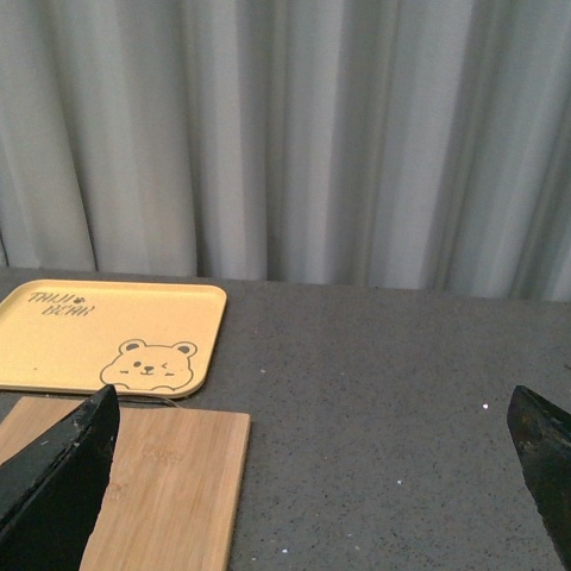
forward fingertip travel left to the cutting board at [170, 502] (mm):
164
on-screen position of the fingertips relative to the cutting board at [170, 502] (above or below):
above
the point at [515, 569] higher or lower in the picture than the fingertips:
lower
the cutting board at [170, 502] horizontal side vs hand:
left
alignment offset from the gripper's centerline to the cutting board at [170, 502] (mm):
left 83, down 262
